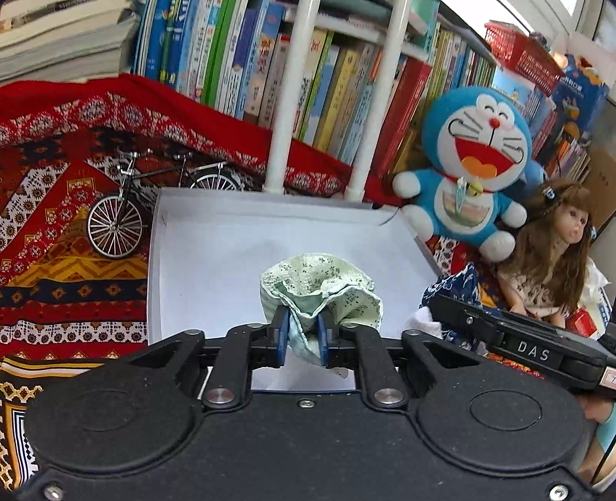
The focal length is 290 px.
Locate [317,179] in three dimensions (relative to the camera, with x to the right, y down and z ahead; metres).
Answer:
(0.015, -0.081, 0.362)

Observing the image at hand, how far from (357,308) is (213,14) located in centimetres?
28.0

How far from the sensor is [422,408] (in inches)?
2.07

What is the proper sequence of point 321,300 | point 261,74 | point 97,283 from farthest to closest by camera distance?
1. point 261,74
2. point 97,283
3. point 321,300

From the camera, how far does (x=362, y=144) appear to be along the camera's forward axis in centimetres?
32.7

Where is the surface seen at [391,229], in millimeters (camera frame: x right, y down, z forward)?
(109, -17, 358)

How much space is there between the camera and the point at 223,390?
6.1cm

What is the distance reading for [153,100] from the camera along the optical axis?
0.22m

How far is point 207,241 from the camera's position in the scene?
24.4 centimetres

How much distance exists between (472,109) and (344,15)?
19.7 centimetres

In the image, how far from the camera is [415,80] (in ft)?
1.05

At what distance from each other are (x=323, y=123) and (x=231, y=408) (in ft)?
1.26

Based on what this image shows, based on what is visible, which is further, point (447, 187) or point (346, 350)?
point (447, 187)

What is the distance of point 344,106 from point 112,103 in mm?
288

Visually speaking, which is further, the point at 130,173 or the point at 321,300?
the point at 130,173

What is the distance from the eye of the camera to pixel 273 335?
0.348 feet

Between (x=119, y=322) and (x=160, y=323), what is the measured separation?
0.236 ft

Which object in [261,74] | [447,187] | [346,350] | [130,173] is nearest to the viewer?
[346,350]

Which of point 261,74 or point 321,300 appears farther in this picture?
point 261,74

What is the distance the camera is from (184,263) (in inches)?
8.54

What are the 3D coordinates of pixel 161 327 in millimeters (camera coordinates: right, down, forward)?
(-97, 57, 170)

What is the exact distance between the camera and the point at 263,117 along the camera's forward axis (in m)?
0.32

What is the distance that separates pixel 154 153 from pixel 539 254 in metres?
0.52
